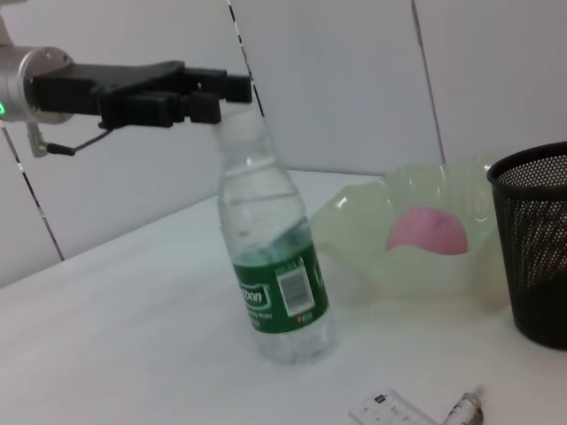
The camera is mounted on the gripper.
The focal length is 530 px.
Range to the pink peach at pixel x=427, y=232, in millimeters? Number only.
433

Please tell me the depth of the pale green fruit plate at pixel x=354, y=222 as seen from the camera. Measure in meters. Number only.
0.516

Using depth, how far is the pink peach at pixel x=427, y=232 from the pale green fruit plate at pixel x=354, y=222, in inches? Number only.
3.8

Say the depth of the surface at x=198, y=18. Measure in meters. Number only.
0.893

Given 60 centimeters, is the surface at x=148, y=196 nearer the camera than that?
nope

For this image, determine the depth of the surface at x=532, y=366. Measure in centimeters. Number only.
31.5

